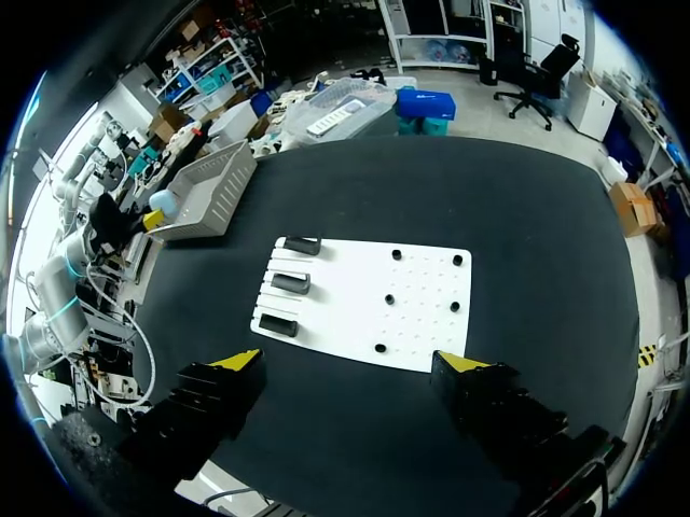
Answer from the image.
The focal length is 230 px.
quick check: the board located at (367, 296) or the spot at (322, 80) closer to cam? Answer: The board located at (367, 296)
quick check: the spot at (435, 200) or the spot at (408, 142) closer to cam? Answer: The spot at (435, 200)
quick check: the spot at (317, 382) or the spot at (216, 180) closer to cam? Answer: The spot at (317, 382)
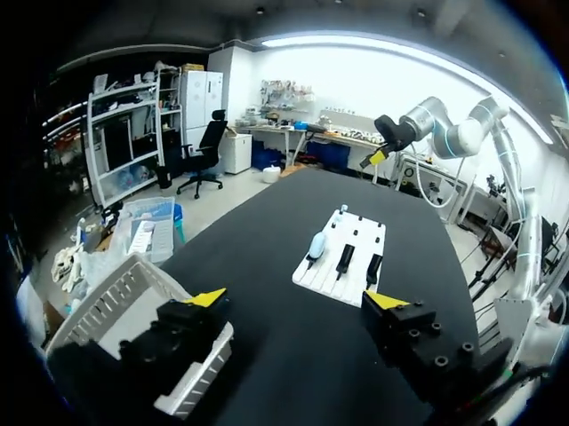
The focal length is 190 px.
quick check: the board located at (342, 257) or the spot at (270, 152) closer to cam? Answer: The board located at (342, 257)
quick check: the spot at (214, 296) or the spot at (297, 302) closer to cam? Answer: The spot at (214, 296)
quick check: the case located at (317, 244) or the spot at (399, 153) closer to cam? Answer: The case located at (317, 244)
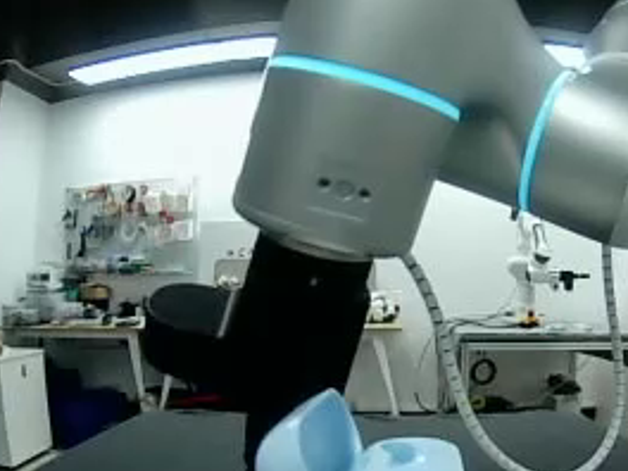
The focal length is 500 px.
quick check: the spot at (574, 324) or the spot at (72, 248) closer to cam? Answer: The spot at (574, 324)
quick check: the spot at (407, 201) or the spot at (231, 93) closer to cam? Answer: The spot at (407, 201)
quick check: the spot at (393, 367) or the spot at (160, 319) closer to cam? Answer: The spot at (160, 319)
